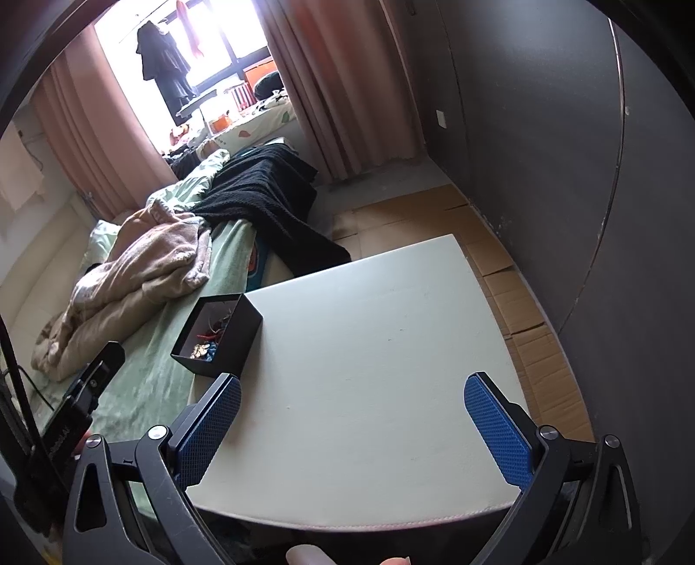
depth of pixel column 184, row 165 56.6 inches.
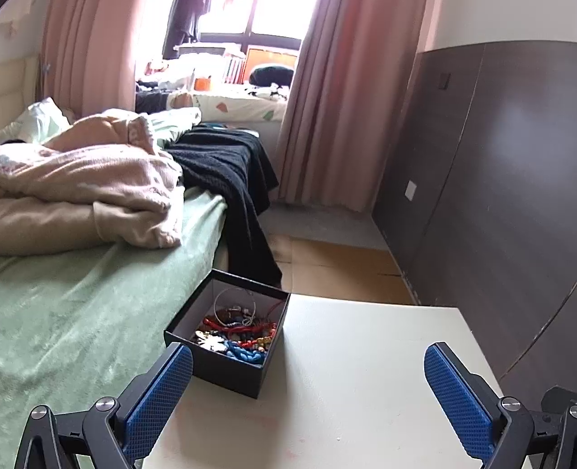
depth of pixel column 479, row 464 6.7 inches.
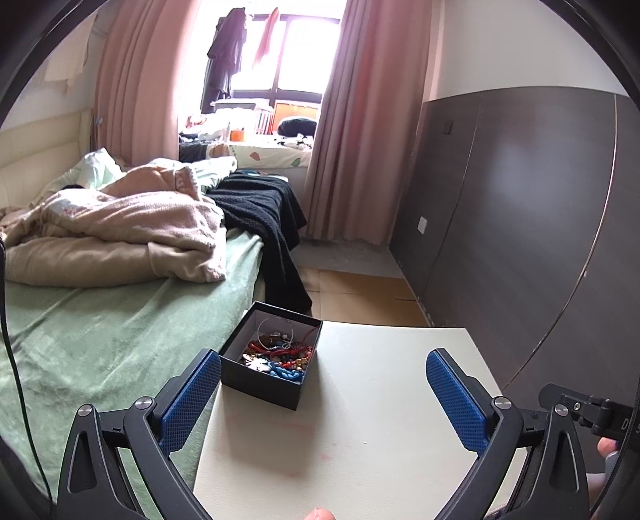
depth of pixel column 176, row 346 12.1 inches.
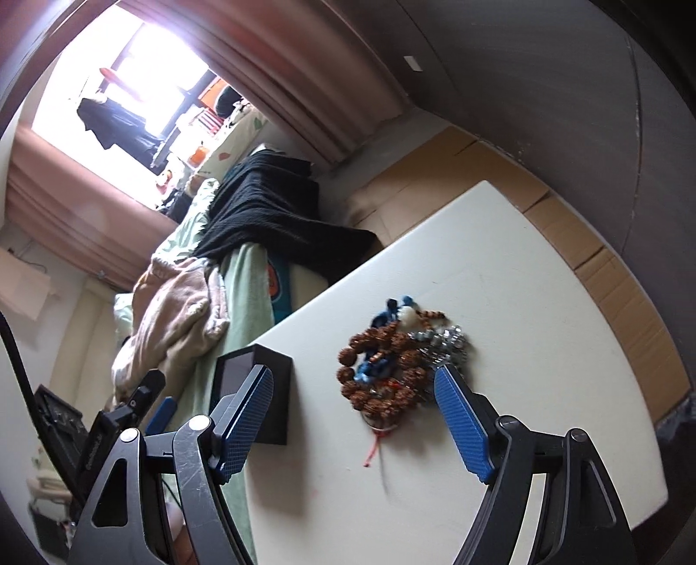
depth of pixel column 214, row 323 19.6 inches.
